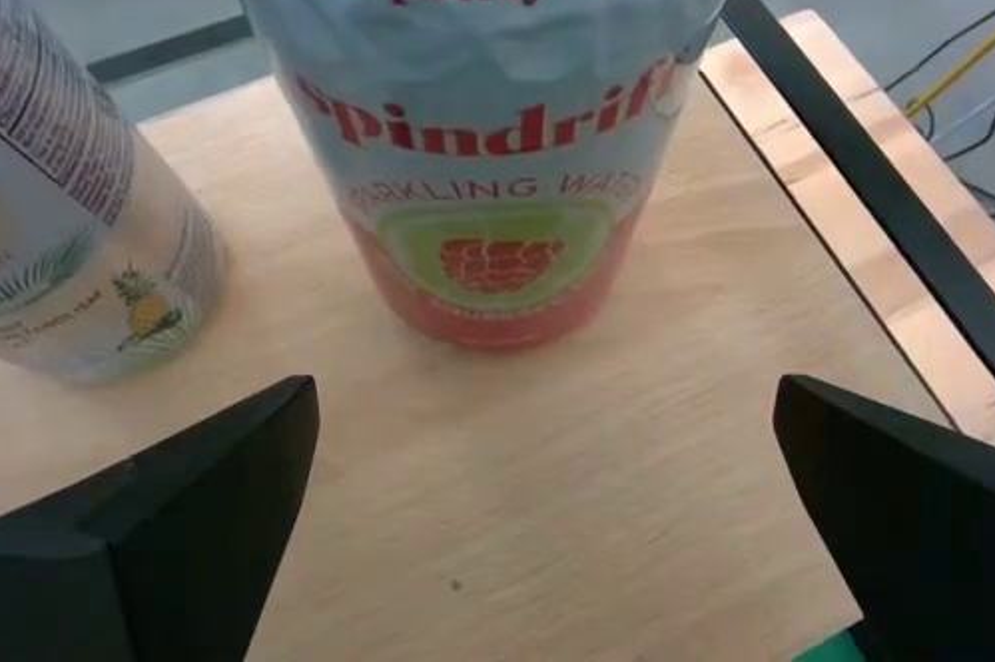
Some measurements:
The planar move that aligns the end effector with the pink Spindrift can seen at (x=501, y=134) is 0.4 inches left and 1.8 inches up.
